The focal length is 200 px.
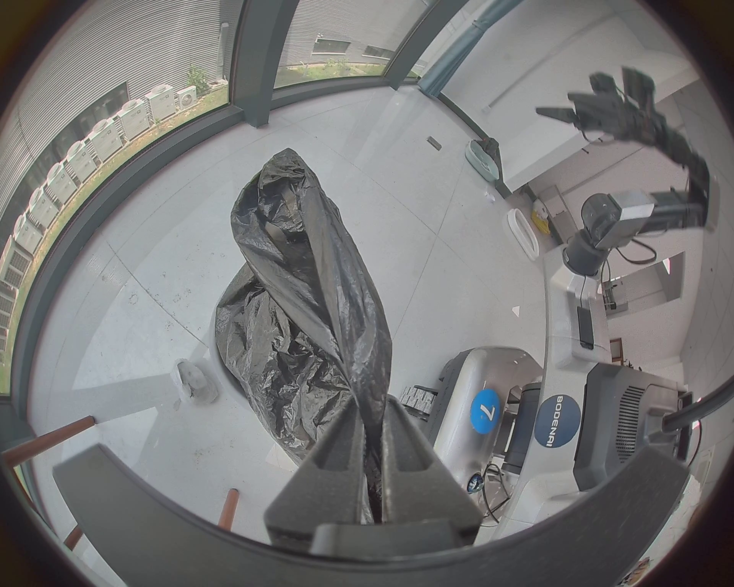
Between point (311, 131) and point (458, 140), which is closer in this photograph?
point (311, 131)

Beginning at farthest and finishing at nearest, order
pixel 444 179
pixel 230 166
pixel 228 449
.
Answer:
pixel 444 179 → pixel 230 166 → pixel 228 449

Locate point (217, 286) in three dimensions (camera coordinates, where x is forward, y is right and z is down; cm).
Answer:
(41.0, -36.3, -1.7)

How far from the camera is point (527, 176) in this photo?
48.72 inches

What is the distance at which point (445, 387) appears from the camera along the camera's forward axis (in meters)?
0.425

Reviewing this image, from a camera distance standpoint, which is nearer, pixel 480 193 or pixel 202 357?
pixel 202 357

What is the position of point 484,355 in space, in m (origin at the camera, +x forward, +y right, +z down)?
(0.440, 0.291, 0.155)

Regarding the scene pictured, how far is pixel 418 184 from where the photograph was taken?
0.874m

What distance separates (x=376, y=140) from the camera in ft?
2.737

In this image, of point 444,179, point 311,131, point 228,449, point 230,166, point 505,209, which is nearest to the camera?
point 228,449

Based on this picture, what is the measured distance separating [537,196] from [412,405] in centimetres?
316.4

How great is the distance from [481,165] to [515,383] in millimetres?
1588

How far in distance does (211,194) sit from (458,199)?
1162mm

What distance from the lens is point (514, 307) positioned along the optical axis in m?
1.031

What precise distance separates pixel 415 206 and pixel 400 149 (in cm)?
38.5

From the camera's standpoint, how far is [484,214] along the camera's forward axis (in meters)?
1.142

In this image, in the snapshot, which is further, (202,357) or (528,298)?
(528,298)

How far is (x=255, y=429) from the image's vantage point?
36.6 centimetres

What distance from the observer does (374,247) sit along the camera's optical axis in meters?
0.652

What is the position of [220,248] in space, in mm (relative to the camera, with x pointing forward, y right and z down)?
(431, -378, -115)

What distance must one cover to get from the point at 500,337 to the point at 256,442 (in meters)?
1.072

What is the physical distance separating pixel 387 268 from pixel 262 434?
591mm

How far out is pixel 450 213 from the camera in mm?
932
